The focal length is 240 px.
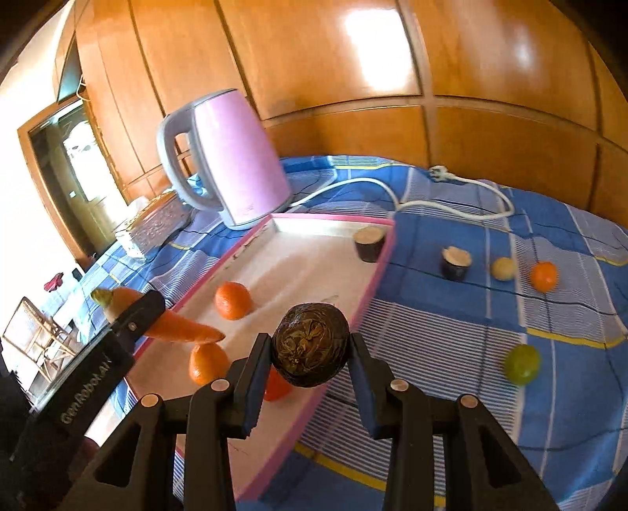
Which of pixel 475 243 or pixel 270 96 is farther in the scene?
pixel 270 96

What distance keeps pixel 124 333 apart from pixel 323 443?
0.474ft

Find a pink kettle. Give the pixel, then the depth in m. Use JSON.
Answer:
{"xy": [231, 157], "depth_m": 0.331}

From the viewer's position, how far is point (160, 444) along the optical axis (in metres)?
0.049

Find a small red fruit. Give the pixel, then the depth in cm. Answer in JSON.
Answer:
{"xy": [276, 387], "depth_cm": 15.9}

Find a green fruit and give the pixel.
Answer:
(522, 363)

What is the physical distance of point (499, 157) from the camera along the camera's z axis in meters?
0.299

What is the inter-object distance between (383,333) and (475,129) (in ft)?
1.302

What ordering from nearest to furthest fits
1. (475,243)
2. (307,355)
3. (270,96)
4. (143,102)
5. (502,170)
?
(307,355), (475,243), (502,170), (270,96), (143,102)

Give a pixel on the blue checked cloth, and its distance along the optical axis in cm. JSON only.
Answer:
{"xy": [451, 334], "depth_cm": 17.7}

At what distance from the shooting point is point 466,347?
6.45 inches

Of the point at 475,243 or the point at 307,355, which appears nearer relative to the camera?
the point at 307,355

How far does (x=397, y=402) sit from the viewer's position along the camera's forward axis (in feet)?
0.228

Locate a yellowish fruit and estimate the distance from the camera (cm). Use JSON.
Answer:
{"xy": [503, 269], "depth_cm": 19.2}

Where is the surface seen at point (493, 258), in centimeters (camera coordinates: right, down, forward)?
(21.5, -1.9, 22.0)

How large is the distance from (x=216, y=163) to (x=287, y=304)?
25.2 centimetres

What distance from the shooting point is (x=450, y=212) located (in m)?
0.279

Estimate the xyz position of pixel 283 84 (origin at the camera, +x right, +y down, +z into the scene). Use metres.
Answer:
(-0.055, -0.407, 0.399)

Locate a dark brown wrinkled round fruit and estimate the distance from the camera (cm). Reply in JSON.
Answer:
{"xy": [310, 344], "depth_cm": 10.5}

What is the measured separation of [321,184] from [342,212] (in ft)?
0.531

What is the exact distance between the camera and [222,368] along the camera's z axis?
0.176 metres

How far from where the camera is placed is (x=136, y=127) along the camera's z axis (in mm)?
673

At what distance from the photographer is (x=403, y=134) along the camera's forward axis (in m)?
0.376
